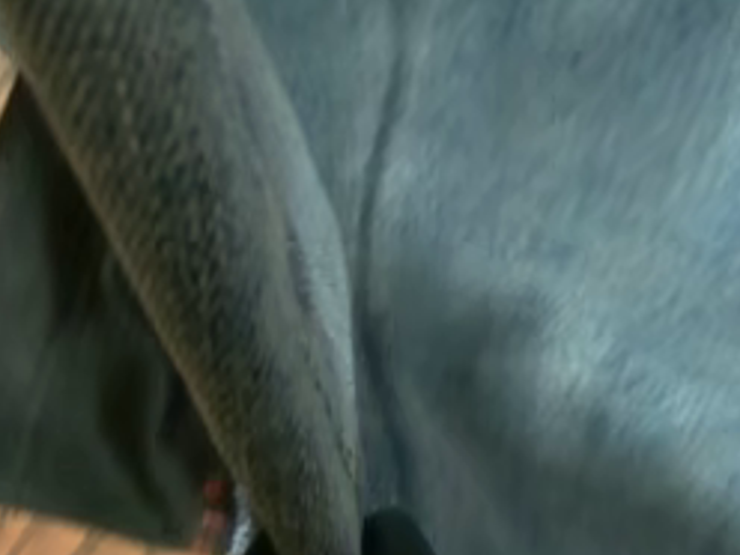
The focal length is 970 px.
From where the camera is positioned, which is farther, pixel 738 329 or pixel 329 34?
pixel 738 329

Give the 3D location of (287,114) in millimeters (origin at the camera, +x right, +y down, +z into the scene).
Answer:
(-12, -24, 143)

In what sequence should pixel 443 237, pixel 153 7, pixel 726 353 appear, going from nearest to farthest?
pixel 153 7 < pixel 443 237 < pixel 726 353

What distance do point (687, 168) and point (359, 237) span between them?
0.179ft

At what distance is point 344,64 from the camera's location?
0.465ft

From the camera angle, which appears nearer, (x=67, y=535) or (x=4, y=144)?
(x=4, y=144)

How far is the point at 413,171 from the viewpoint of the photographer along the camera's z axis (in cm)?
15.1

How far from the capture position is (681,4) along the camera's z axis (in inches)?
5.66

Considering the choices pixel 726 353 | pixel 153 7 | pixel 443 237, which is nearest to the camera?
pixel 153 7

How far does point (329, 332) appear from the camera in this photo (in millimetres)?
160

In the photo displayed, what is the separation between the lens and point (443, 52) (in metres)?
0.143

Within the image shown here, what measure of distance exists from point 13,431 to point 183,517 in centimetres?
3.5

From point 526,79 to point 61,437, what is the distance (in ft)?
0.318

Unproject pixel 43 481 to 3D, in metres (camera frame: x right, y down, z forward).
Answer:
(-0.057, 0.035, 0.168)

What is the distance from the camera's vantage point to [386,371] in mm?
167

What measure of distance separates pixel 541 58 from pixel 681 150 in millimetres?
29

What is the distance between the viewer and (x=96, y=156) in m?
0.136

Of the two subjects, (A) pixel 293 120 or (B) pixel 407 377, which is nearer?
(A) pixel 293 120

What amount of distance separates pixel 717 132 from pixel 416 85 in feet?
0.164

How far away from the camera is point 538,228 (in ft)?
0.522

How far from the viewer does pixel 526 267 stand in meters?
0.162

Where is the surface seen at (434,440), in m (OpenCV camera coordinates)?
(0.011, 0.029, 0.175)
